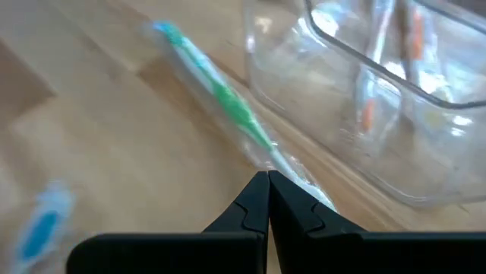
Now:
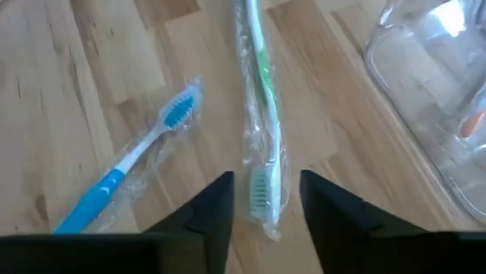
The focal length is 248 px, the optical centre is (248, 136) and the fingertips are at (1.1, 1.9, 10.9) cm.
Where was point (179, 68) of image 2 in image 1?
[41, 176]
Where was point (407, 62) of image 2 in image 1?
[291, 80]
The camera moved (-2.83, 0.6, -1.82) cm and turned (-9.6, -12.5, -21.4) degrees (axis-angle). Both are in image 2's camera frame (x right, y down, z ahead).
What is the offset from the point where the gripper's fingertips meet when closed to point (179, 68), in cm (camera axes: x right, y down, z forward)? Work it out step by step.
Match in image 1: (41, 176)
Lens distortion: small
Without the rotation = (41, 176) rotated by (9.6, 12.5, 21.4) degrees = (124, 73)
Parallax in x = 124 - 179 = -55 px
Pixels from centre = 124 - 248 = -124 px
Depth = (focal length * move right - pixels from centre * move ahead) / parallax = (248 * (-2.83) - (-124) * (-1.82)) / (-55) = (-701.84 - 225.68) / (-55) = -927.52 / (-55) = 16.9 cm
Right of the camera = (x - centre x) * depth / focal length = (179 - 248) * 16.9 / 248 = -4.7 cm
Down from the camera = (y - centre y) * depth / focal length = (68 - 136) * 16.9 / 248 = -4.6 cm
From the fingertips = (right, down, depth) - fingertips = (-4.7, -4.6, 16.9) - (1.1, 1.9, 10.9) = (-5.8, -6.5, 6.0) cm
Would closing now pinch that exact spot? no
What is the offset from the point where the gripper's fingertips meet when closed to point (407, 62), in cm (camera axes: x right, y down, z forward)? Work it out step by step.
Match in image 1: (291, 80)
Lens distortion: small
Without the rotation = (291, 80) rotated by (9.6, 12.5, 21.4) degrees = (381, 62)
Parallax in x = 381 - 407 = -26 px
Pixels from centre = 381 - 248 = 133 px
Depth = (focal length * move right - pixels from centre * move ahead) / parallax = (248 * (-2.83) - 133 * (-1.82)) / (-26) = (-701.84 - (-242.06)) / (-26) = -459.78 / (-26) = 17.7 cm
Right of the camera ≈ 11.5 cm
Down from the camera ≈ -5.3 cm
From the fingertips = (right, down, depth) - fingertips = (11.5, -5.3, 17.7) - (1.1, 1.9, 10.9) = (10.4, -7.2, 6.8) cm
Would closing now pinch that exact spot? no
